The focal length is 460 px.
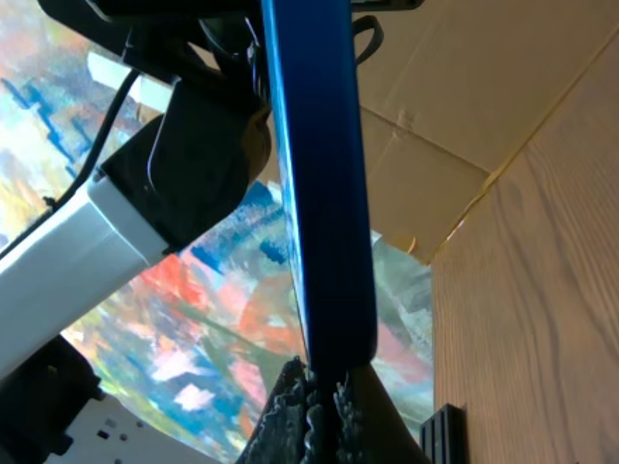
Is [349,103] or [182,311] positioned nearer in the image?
[349,103]

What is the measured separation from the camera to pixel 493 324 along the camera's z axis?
1.820 feet

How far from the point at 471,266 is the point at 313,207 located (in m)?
0.653

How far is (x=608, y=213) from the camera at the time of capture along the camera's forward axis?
452 mm

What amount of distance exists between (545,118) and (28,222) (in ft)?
3.520

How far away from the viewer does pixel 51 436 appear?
30.8 centimetres

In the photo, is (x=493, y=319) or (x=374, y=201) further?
(x=374, y=201)

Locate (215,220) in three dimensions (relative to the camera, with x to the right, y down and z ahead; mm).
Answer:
(-45, -6, 222)

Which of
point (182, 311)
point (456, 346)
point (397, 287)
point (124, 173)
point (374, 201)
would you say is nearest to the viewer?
point (124, 173)

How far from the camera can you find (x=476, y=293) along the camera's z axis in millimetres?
633

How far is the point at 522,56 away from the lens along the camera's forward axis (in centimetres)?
63.9

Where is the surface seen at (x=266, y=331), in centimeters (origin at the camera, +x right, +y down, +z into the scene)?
(-10.0, 23.2, 107.5)

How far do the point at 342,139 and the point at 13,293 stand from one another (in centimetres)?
25.6

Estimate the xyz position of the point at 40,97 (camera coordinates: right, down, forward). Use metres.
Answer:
(-0.511, -0.255, 0.861)

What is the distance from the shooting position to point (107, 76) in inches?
31.68

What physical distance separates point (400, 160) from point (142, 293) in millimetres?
696

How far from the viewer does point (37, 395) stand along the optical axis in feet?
1.033

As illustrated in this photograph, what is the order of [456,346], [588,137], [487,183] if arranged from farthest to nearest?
[487,183], [456,346], [588,137]

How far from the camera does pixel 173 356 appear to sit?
1205mm

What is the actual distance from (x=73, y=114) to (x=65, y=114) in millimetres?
19

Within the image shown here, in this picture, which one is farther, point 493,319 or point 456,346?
point 456,346

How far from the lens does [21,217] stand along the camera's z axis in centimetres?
104.2

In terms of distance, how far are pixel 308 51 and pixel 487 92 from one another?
2.248 ft
